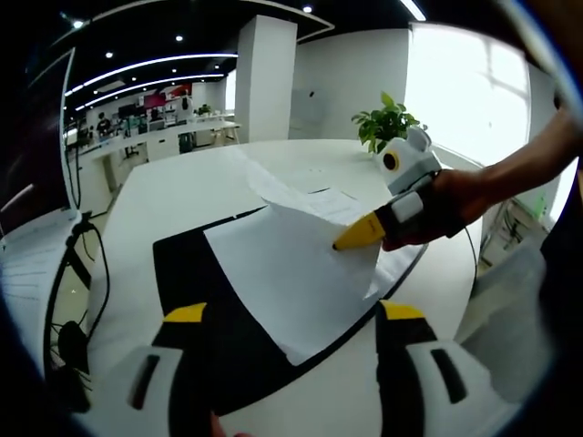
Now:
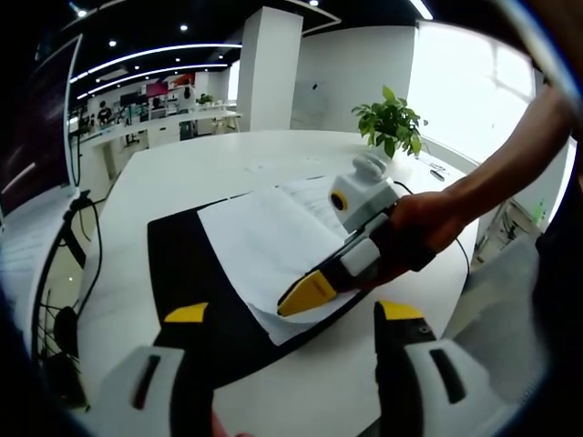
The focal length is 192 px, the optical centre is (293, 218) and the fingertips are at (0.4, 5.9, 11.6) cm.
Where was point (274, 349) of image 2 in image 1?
[292, 369]
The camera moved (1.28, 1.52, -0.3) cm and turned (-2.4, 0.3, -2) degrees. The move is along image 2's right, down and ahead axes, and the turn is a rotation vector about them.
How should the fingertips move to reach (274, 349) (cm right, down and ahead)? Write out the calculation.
In image 1: (292, 369)
Lens distortion: too large to triangulate
Depth by eye ~ 16.8 cm
Right of the camera ~ -2.0 cm
Down from the camera ~ 13.8 cm
Offset = (right, down, depth) - fingertips = (-2.0, 13.8, 16.8) - (0.4, 5.9, 11.6) = (-2.4, 7.9, 5.2) cm
Between the fingers? no
